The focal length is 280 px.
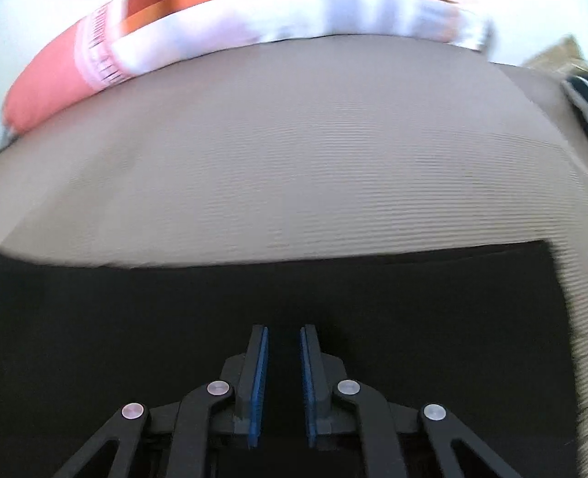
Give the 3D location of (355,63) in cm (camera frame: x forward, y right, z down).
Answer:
(27.3, 7.1, -20.2)

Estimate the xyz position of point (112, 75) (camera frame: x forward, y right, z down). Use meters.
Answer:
(0.320, -0.280, -0.264)

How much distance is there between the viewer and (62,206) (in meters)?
0.20

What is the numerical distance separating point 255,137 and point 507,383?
0.23 meters

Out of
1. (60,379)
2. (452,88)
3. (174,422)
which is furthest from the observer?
(452,88)

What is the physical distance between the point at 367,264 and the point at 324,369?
2.60 inches

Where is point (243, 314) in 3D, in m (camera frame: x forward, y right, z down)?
(0.130, -0.024, 0.036)

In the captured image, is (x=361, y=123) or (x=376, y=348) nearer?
(x=376, y=348)

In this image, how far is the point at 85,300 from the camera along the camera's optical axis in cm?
14.2

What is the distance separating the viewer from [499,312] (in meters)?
0.11

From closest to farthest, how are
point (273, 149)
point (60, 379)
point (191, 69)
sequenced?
point (60, 379) < point (273, 149) < point (191, 69)

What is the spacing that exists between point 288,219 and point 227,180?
5.6 centimetres

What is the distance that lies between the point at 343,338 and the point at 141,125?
278 millimetres

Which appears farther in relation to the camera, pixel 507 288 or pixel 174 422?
pixel 507 288

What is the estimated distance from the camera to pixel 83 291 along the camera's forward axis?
0.15 m

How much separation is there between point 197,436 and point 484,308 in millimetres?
137

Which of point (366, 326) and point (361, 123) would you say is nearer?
point (366, 326)

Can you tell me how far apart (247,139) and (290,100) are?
0.06m

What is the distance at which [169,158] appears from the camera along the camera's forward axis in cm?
20.8

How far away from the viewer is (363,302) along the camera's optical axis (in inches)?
5.02

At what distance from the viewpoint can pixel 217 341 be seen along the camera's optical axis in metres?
0.12

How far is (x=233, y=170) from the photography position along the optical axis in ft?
0.62

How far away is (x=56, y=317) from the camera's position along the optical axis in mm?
137
